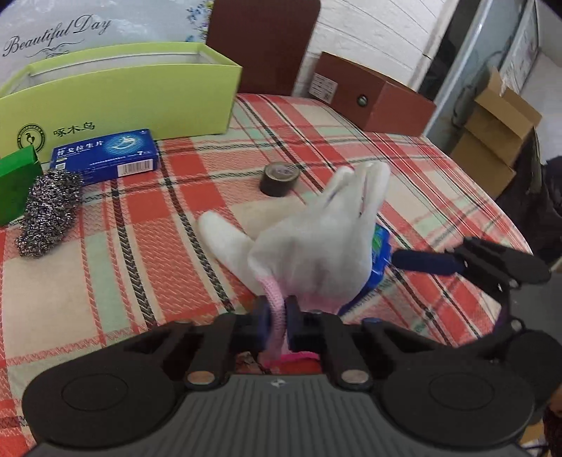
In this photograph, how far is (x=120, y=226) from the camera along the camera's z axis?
0.171 metres

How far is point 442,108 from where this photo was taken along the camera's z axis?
2.852ft

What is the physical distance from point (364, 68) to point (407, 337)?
685 mm

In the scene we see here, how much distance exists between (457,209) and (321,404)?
47.1 centimetres

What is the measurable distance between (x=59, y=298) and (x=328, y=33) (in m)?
0.620

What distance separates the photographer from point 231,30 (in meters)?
0.320

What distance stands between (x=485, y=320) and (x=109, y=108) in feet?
1.509

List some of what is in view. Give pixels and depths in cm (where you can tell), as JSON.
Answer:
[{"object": "small green box", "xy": [15, 185]}, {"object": "steel scourer", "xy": [47, 211]}, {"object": "open lime-green box", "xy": [119, 95], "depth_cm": 18.7}, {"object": "flat blue carton", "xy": [105, 156], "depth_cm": 18.9}, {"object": "glove", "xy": [316, 243], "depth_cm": 13.6}, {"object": "brown box", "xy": [372, 97], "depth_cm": 40.1}]

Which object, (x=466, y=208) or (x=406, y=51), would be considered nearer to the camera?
(x=466, y=208)

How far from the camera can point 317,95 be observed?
49.8 centimetres

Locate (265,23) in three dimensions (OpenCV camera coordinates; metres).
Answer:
(-0.020, -0.368, 0.336)

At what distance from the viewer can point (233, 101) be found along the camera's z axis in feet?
0.867

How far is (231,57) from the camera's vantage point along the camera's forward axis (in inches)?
14.25

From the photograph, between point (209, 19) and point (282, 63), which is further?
point (282, 63)

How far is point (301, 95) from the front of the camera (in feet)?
1.747

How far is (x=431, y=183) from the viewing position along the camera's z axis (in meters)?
0.420

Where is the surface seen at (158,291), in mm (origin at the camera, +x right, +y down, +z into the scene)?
(-76, 34, 152)

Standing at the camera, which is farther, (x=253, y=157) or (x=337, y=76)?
(x=337, y=76)
